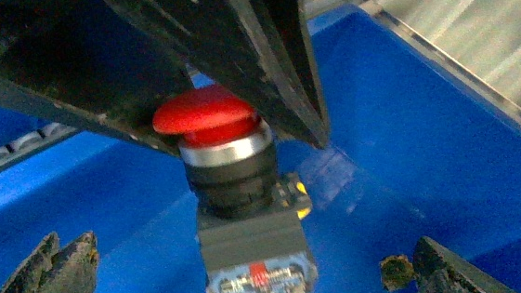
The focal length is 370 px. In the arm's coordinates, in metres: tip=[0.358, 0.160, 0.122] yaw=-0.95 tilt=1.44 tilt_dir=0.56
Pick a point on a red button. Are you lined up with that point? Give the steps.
Red button: pixel (205, 117)
Spot straight below the gripper: (218, 286)
Offset right in the picture ≈ -0.025 m
Offset up in the picture ≈ 0.017 m
Picture right, in the arm's axes = (cos(yaw), sin(yaw)) = (cos(-0.95), sin(-0.95)) = (0.582, -0.813)
Picture up, in the arm's axes = (-sin(yaw), cos(yaw)) = (0.813, 0.582)
Move = offset right × picture right + offset up × picture up = -0.025 × (0.582, -0.813) + 0.017 × (0.813, 0.582) = (-0.001, 0.030) m
Goal = tip + move = (0.358, 0.160) + (-0.001, 0.030) = (0.357, 0.190) m
Distance to move = √((-0.001)² + 0.030²) = 0.030 m
Lined up (within 0.02 m)? 0.030 ≥ 0.02, so no
